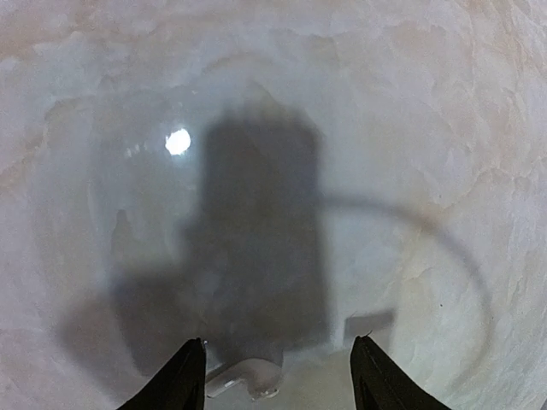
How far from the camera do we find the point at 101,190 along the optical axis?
8.2 cm

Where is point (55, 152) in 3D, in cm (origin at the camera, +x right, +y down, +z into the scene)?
(-7.2, -1.7, 7.6)

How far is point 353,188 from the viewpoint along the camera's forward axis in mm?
97

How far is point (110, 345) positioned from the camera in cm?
8.9

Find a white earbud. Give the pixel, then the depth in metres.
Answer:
(244, 376), 0.099 metres

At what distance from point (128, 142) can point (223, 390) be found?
9.9 centimetres

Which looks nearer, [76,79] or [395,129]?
[76,79]

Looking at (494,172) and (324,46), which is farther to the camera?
(494,172)

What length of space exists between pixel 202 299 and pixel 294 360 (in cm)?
4.5

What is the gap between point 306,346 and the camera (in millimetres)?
104

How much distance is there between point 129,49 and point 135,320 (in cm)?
9.2

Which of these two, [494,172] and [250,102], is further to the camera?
[494,172]

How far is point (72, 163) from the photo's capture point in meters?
0.078

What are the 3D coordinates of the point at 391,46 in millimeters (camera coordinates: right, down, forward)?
(44, -59, 93)

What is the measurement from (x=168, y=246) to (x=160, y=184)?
0.065 feet

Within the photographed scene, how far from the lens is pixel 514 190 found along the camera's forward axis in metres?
0.117

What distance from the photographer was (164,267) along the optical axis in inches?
3.50

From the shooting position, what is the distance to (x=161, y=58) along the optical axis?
79mm
